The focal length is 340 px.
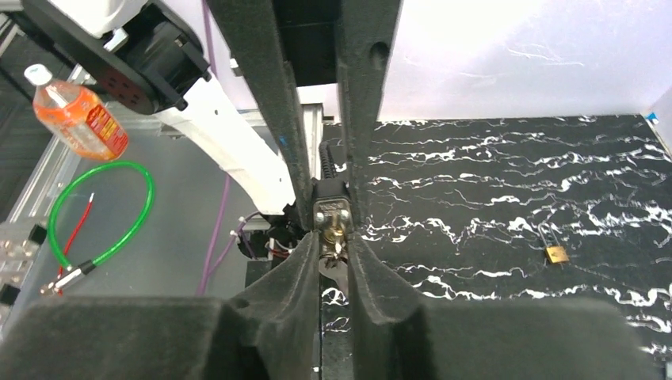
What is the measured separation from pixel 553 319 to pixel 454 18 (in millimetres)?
676

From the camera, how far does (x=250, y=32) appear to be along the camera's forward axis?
4.46 inches

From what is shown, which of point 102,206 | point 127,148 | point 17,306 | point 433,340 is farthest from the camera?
point 127,148

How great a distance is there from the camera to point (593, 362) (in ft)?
0.10

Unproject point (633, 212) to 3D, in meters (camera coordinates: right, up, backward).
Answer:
(0.542, -0.035, -0.620)

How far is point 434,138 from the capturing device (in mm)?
721

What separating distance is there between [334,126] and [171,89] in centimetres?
44.5

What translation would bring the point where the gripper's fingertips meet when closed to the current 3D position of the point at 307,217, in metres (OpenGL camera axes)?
(-0.012, 0.008, -0.008)

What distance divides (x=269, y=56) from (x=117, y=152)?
718 millimetres

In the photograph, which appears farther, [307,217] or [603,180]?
[603,180]

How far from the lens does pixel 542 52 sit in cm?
65.1

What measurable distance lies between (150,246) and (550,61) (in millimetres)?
831

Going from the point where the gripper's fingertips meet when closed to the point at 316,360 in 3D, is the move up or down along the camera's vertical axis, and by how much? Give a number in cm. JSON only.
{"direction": "down", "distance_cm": 22.8}

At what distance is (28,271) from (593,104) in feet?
3.79

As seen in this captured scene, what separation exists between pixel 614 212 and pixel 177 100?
73.5 cm

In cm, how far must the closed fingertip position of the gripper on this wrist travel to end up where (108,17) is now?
28.0

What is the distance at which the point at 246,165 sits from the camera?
1.372 ft

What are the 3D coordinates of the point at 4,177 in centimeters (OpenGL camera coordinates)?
(-160.6, 7.7, -164.4)

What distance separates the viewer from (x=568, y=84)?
710 mm

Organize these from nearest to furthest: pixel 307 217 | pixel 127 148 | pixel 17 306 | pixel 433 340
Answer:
pixel 433 340 → pixel 307 217 → pixel 17 306 → pixel 127 148

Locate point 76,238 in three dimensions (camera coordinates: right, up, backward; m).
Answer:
(-0.471, -0.082, -0.615)

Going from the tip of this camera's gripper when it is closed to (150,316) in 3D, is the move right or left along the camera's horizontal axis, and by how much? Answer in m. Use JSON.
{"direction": "left", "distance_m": 0.016}

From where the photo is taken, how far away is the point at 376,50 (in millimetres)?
124

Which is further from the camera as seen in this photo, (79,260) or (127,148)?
(127,148)

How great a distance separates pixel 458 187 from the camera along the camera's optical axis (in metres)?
0.66

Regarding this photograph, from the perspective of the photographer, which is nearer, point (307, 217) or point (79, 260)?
point (307, 217)

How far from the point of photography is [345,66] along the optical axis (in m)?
0.12
